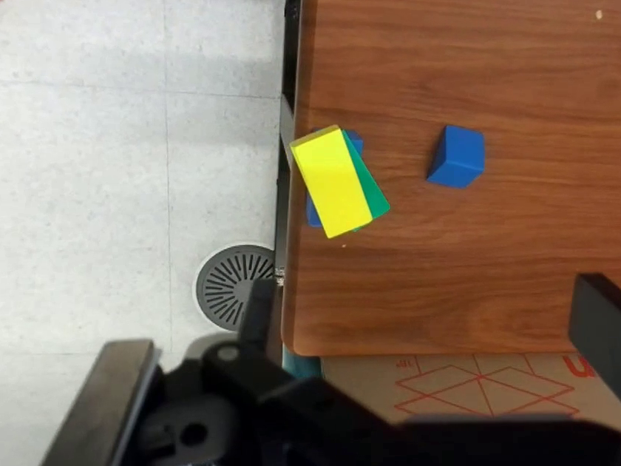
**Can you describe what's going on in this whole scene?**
A wood-grain tabletop holds a stack of yellow, green and blue blocks near its left edge, with a separate blue block off to the right. Dark gripper parts reach in along the bottom and right edge of the view. Beyond the table there is a pale tiled floor with a round slotted grey cover, and brown cardboard with red printing.

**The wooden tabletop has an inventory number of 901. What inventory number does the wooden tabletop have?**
The wooden tabletop's inventory number is 901.

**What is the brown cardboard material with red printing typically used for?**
Packing and shipping goods

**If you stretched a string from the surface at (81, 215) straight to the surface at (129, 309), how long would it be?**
Straight line: 9.0 inches.

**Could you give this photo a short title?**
Colorful blocks on a wooden tabletop

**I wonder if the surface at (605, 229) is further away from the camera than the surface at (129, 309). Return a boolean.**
False

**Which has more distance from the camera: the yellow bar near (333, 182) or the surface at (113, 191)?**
I think the surface at (113, 191).

